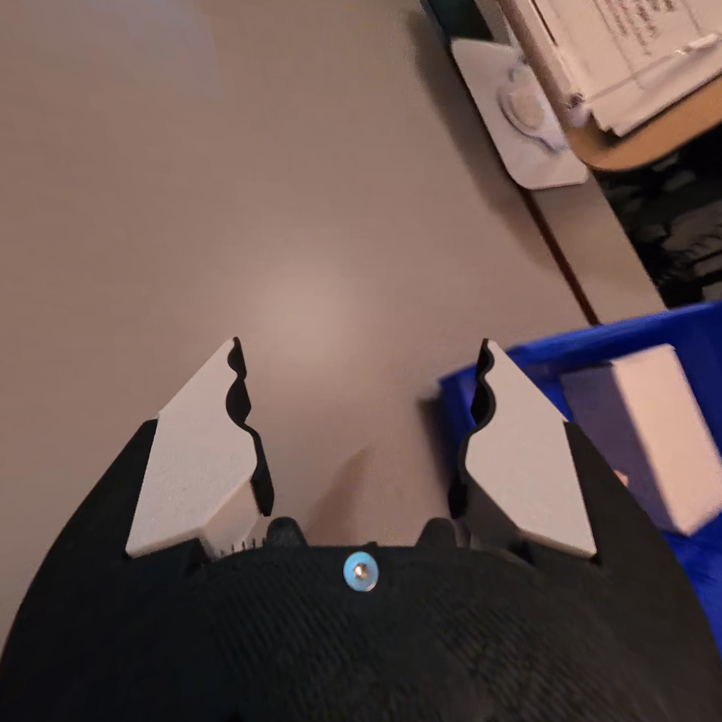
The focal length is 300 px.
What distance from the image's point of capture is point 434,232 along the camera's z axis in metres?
0.32

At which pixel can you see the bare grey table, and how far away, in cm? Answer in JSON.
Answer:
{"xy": [234, 195], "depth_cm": 25.1}

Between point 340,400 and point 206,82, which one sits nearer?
point 340,400

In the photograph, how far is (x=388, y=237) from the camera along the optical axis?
29.7cm

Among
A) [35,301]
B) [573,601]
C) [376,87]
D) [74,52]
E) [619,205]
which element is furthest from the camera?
[619,205]

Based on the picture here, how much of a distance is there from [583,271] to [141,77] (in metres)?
0.50

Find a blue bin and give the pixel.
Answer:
[527,359]

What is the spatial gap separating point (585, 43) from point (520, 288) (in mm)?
213

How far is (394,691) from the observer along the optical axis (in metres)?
0.04

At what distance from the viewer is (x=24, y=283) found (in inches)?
7.43

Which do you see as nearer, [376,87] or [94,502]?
[94,502]

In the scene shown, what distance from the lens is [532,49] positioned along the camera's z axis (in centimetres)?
28.7

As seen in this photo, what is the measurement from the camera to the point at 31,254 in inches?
7.61

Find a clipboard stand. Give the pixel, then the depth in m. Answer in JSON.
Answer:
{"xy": [609, 66], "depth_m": 0.263}

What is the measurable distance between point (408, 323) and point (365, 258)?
73mm

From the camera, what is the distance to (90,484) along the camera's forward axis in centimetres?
17.8

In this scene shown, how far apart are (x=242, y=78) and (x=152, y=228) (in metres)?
0.18

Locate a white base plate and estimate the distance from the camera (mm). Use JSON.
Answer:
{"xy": [523, 129], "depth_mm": 405}

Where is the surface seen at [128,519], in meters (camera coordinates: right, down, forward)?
(-0.046, 0.032, 0.060)

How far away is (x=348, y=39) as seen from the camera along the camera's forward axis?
33.8 centimetres

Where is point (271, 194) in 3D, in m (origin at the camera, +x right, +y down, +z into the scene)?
(-0.078, -0.145, 0.263)
